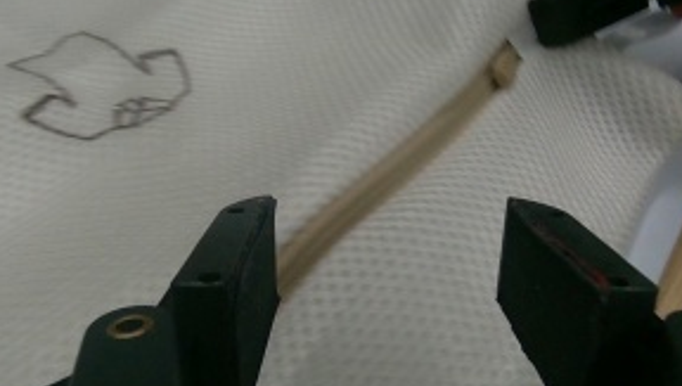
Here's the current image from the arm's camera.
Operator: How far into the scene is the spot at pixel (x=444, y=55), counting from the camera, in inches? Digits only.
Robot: 8.1
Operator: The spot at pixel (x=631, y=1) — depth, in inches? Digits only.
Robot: 7.6
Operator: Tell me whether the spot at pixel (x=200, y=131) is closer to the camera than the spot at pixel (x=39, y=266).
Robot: no
